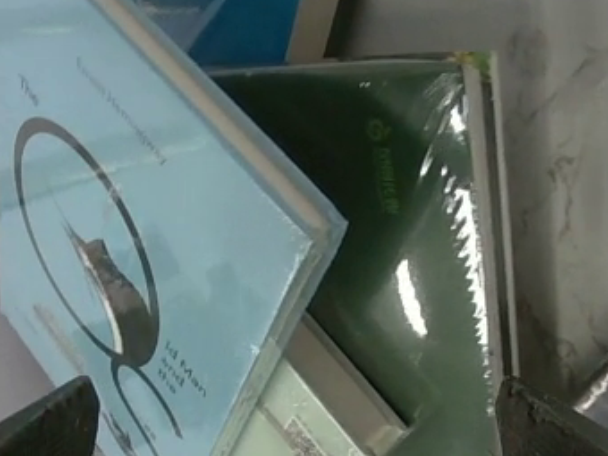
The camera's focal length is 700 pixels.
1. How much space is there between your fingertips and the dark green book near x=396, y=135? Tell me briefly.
The gap is 6.3 cm.
